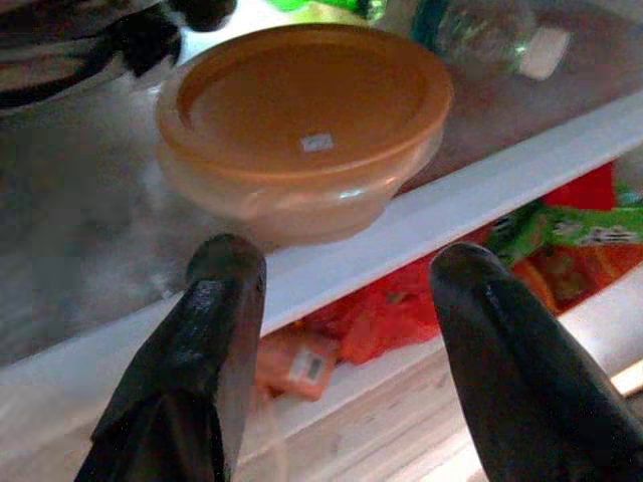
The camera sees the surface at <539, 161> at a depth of 8.4 in.
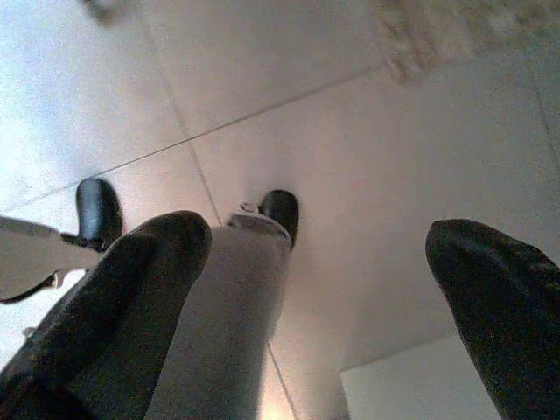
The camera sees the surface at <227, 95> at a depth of 22.4 in.
